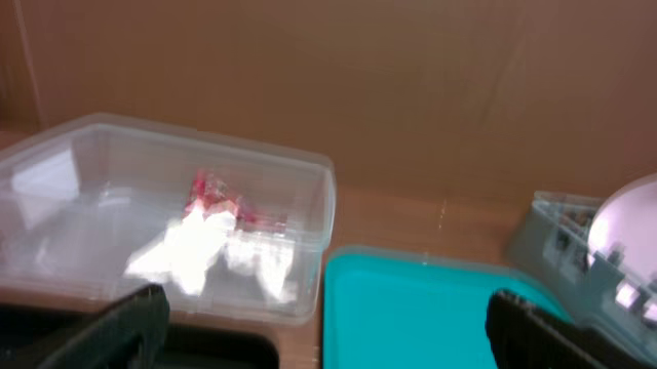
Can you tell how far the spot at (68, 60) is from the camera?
533 millimetres
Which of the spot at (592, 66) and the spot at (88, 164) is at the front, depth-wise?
The spot at (88, 164)
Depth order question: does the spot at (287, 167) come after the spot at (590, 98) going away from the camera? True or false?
False
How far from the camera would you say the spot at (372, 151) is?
629 millimetres
